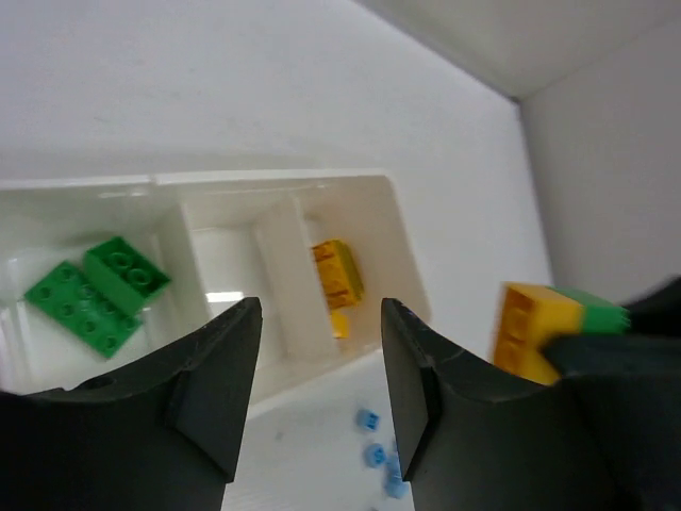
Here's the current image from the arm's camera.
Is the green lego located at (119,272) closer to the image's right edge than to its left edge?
no

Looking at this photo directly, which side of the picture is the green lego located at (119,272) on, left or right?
left

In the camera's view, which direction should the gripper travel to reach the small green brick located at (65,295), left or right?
left

